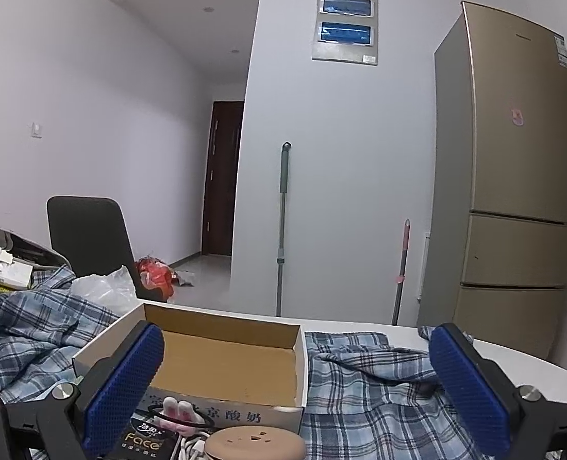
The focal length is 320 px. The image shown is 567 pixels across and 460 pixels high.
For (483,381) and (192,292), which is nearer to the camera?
(483,381)

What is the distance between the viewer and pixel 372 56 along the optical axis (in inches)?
53.39

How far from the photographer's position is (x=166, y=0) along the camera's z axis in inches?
73.45

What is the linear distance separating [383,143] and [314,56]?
0.558m

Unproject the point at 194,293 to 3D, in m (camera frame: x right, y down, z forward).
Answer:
(-0.827, 0.585, 2.806)

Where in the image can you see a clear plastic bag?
[104, 288]

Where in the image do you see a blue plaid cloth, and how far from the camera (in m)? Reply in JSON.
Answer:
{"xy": [388, 435], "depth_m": 0.234}

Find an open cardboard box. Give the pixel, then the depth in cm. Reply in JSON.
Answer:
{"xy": [223, 365], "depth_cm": 36.4}

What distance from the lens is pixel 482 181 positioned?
2.916 ft

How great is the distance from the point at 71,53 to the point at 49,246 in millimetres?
1284

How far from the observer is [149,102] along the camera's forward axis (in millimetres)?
2639

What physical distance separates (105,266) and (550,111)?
173.1cm

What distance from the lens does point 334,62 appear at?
1389mm

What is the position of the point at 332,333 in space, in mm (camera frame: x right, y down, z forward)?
(81, 172, 501)

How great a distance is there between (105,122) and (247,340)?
91.87 inches

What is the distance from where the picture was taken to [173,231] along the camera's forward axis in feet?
11.507

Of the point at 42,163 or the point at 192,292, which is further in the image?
the point at 192,292

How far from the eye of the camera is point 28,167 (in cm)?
138.3

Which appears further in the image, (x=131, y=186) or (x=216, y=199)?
(x=216, y=199)

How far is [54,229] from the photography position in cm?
94.9
